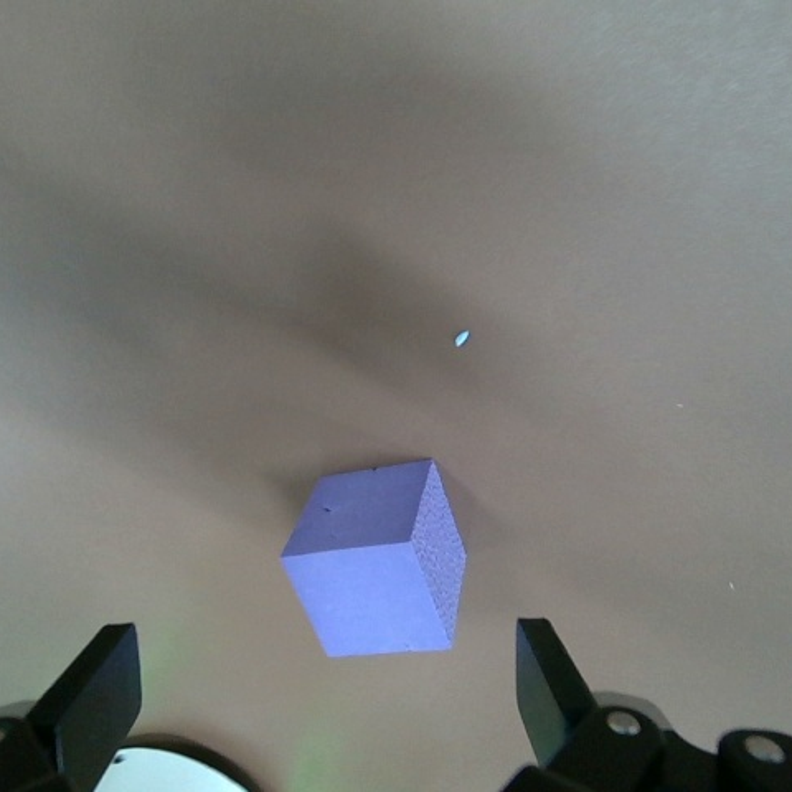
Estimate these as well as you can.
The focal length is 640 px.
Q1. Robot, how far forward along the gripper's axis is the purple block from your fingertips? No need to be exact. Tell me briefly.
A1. The purple block is 9 centimeters ahead.

